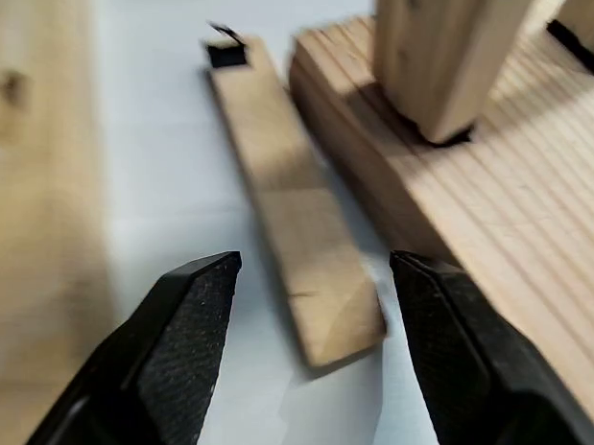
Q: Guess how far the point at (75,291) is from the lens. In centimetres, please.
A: roughly 9.1 centimeters
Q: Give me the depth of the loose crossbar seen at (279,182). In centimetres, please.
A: roughly 11.5 centimeters
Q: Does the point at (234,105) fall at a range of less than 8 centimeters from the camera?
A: no
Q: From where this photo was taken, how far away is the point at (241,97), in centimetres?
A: roughly 13.2 centimeters
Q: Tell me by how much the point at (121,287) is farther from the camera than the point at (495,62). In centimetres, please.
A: roughly 2.1 centimeters
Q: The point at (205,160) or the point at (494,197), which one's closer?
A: the point at (494,197)
